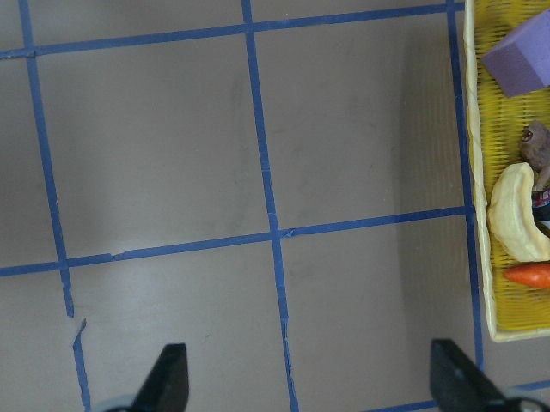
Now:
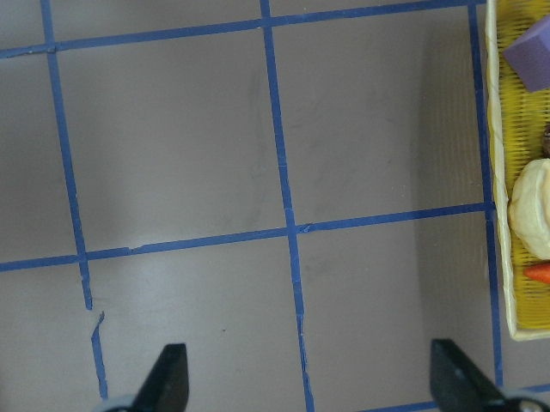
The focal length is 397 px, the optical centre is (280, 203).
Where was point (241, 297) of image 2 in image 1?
[224, 302]
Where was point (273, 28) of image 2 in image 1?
[255, 34]
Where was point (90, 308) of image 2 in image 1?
[72, 316]
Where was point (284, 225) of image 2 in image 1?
[268, 230]
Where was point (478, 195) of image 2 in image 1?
[458, 198]
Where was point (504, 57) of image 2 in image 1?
[482, 63]
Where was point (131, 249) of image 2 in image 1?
[112, 255]
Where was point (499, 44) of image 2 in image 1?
[477, 50]
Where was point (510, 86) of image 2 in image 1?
[488, 91]
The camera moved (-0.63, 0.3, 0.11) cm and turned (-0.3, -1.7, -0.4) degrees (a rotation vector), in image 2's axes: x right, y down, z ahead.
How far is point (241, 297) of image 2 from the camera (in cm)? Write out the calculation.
Match in image 1: (224, 302)
Lens distortion: small
With the camera's turn undone = (224, 302) rotated by (0.3, 1.7, 0.4) degrees = (235, 299)
Parallax in x = 235 − 241 = -6 px, too small to triangulate
Depth by eye ≈ 47.4 cm
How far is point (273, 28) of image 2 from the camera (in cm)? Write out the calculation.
Match in image 1: (255, 34)
Lens distortion: small
With the camera's turn undone = (255, 34) rotated by (0.3, 1.7, 0.4) degrees = (268, 32)
Parallax in x = 268 − 273 = -5 px, too small to triangulate
Depth by eye ≈ 44.7 cm
